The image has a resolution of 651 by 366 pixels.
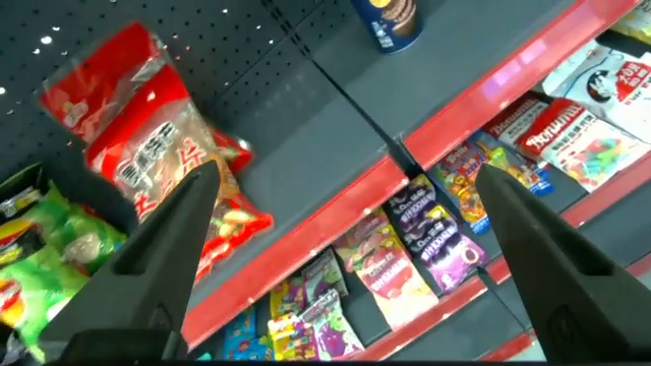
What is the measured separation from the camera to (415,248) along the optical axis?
71.8 centimetres

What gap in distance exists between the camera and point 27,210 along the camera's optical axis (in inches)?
19.96

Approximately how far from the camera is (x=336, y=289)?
2.511ft

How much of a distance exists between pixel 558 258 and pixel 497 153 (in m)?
0.69

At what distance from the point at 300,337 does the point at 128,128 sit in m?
0.57

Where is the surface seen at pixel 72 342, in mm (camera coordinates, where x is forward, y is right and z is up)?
(63, -48, -29)

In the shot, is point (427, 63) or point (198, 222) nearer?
point (198, 222)

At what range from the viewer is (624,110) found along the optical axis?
60.7 cm

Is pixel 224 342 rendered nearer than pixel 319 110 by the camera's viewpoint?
No

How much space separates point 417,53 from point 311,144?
17.1cm

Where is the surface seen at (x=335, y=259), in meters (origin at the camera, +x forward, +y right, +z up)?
(0.819, 0.024, -0.172)

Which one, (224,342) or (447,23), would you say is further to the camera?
(224,342)

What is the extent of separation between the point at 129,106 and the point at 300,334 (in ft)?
1.92

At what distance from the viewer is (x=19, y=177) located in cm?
50.8

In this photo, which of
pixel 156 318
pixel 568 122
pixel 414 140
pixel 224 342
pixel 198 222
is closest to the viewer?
pixel 156 318

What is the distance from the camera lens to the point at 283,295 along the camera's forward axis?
0.85 m

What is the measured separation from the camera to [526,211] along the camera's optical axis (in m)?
0.10

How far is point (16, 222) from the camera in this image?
506 millimetres

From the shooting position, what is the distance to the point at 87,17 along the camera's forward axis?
17.46 inches

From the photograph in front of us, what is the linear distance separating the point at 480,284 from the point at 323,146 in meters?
0.44

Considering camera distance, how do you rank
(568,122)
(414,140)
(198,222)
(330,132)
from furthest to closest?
(568,122) → (330,132) → (414,140) → (198,222)

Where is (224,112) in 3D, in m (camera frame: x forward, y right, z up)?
(0.581, -0.176, 0.134)

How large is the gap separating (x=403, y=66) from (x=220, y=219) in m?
0.29
